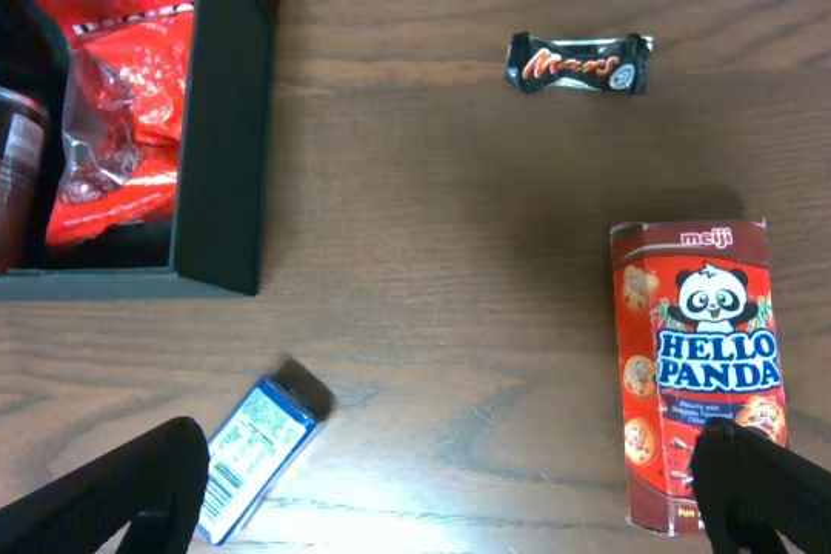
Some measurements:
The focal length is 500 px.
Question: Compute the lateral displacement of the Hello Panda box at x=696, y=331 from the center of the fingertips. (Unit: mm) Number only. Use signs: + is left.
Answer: -114

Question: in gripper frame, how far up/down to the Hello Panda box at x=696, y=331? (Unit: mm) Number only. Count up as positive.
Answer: -48

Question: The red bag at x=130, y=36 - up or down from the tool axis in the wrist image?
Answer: up

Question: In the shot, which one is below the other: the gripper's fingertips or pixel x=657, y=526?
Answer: pixel x=657, y=526

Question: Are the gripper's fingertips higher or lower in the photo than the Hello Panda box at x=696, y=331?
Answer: lower

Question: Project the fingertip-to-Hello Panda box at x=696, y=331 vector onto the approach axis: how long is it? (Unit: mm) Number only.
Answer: 126

